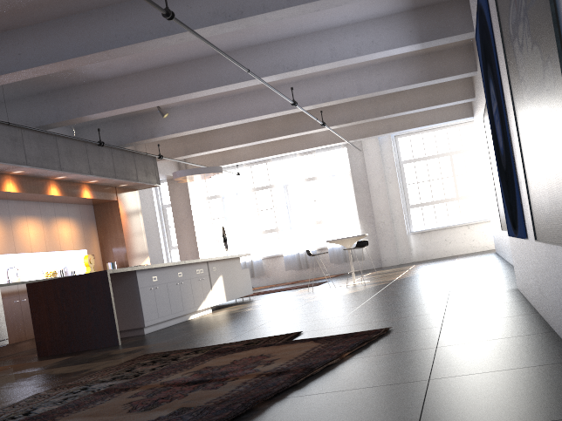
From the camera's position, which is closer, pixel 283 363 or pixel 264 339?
pixel 283 363

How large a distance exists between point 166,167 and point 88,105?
782 cm

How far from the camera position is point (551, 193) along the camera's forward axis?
3.75 metres

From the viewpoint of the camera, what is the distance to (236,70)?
11817 mm

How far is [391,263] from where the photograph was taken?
2240cm

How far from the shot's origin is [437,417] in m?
3.08

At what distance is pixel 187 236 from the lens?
21.0m

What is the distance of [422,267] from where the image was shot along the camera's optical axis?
17929mm

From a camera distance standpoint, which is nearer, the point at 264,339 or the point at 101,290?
the point at 264,339

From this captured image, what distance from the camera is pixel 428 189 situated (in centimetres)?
2261

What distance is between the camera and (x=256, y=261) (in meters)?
23.3

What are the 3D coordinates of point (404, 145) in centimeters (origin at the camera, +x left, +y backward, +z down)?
(-364, -2281, -190)

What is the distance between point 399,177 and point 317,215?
2687 millimetres

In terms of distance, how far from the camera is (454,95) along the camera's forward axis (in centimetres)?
1674

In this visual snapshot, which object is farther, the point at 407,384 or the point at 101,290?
the point at 101,290

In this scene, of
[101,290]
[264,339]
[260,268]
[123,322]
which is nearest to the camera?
[264,339]

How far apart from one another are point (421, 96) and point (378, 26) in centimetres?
581

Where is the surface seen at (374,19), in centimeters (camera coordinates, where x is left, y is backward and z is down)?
(-136, -1135, -277)

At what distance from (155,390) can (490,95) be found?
4361 mm

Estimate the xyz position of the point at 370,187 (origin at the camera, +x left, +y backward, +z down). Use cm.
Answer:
(-262, -2261, -66)

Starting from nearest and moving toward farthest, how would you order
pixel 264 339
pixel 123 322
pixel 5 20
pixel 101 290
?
pixel 264 339
pixel 5 20
pixel 101 290
pixel 123 322

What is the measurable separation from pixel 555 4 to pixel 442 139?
20.1m

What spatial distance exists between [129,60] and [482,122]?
728 centimetres
